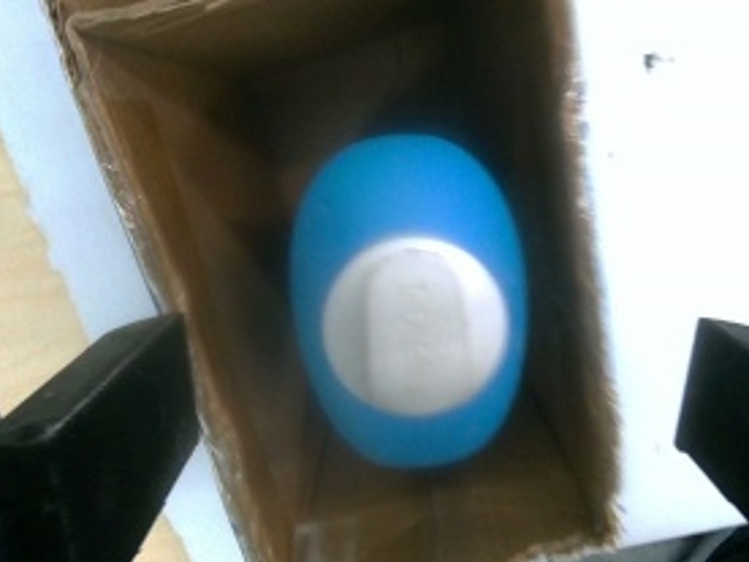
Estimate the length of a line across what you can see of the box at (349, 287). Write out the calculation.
Physical size ≈ 9.8 cm
Edge pixels: (164, 309), (590, 259)
Apparent size = √((590 − 164)² + (309 − 259)²) = 429 px
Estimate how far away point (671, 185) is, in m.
0.283
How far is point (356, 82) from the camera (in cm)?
27.1
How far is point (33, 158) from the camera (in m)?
0.290
